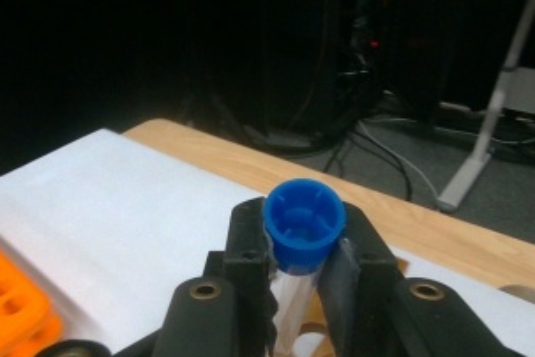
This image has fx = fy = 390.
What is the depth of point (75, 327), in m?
0.29
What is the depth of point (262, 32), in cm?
139.9
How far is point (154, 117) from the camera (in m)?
1.47
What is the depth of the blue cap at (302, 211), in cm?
9.0
